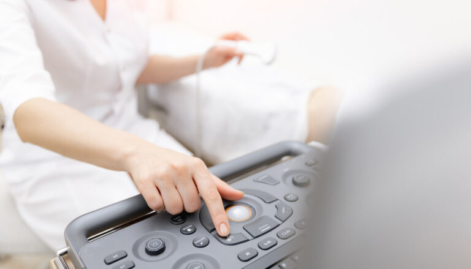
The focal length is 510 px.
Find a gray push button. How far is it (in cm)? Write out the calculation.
Pixel: (260, 195)
Edges: (239, 189), (277, 199)
Span in pixels = sqrt((277 - 239)^2 + (199 - 189)^2) = 39 px
Actual span ≈ 4.4 cm
Distance from the camera = focal length * actual span / span in pixels = 510 * 4.4 / 39 = 57.5 cm
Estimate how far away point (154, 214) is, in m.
0.553
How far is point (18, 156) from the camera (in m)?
0.854
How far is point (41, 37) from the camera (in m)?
0.807
